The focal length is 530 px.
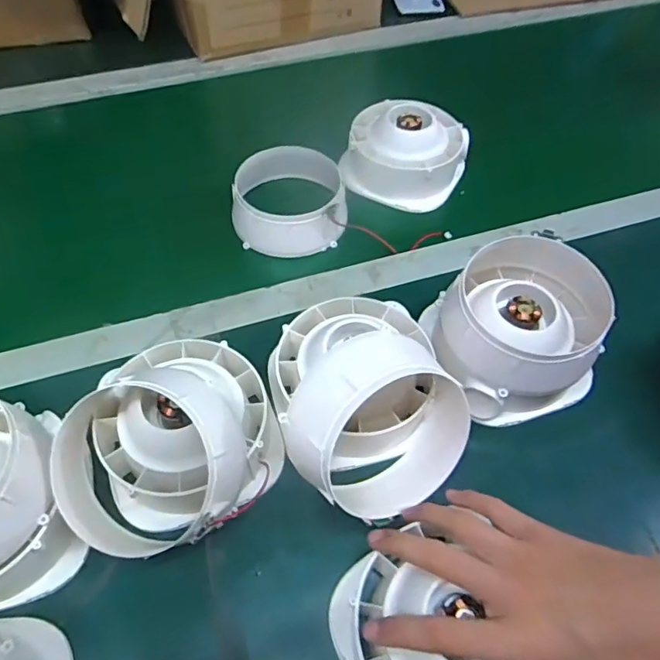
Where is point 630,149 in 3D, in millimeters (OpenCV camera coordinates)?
(525, -316, 946)

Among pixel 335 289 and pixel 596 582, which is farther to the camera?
pixel 335 289

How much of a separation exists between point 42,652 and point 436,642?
254mm

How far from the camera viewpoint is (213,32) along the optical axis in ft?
2.393

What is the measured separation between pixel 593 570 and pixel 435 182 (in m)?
0.425

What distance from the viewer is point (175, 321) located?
0.501 m

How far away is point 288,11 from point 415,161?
350mm

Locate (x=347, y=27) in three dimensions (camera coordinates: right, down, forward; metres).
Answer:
(0.025, -0.457, 0.804)

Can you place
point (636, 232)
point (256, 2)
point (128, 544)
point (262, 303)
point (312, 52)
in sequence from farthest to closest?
point (312, 52) → point (256, 2) → point (636, 232) → point (262, 303) → point (128, 544)

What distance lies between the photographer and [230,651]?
348 millimetres

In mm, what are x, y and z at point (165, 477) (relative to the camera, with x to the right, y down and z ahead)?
(-119, 106, 371)

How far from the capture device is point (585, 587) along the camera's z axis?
0.284 meters

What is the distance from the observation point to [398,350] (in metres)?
0.359

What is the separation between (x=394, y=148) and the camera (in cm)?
59.3

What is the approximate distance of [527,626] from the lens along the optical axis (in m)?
0.279

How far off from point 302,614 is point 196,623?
0.073 meters

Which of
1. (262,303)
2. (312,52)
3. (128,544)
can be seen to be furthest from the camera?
(312,52)

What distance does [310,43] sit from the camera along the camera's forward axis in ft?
2.631

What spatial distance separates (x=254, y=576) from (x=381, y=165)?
437mm

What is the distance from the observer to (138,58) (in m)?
0.802

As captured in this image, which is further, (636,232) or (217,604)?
(636,232)

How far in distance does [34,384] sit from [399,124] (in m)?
0.456

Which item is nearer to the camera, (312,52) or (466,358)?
(466,358)
